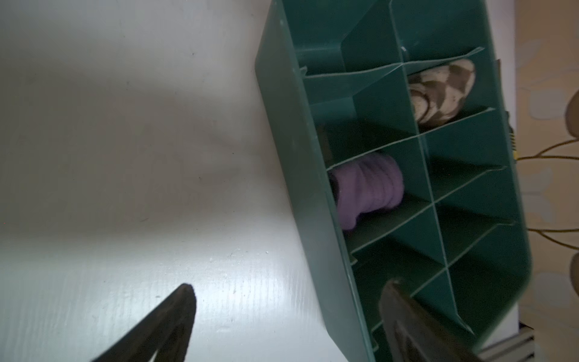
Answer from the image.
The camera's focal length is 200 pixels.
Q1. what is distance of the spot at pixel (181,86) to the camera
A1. 167 mm.

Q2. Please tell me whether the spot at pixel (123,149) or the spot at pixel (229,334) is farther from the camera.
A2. The spot at pixel (229,334).

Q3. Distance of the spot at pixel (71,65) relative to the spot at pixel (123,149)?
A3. 61 mm.

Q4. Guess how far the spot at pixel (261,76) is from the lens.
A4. 175 mm.

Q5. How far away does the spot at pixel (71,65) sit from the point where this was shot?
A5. 140 mm.

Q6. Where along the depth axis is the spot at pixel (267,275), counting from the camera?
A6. 190 mm.

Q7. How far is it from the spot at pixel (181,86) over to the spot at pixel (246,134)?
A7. 63 mm.

